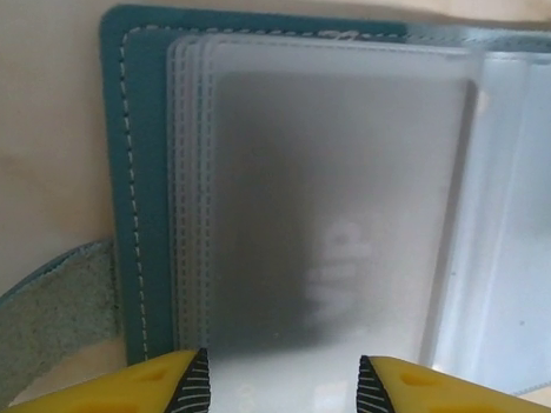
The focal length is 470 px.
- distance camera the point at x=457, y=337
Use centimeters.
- 12.0 cm
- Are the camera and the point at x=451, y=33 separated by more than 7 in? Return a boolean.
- false
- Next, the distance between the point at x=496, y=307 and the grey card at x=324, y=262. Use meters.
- 0.056 m
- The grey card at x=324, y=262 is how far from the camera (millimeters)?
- 96 mm
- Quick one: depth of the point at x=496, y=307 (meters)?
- 0.121 m
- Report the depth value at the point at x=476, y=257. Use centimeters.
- 11.2 cm
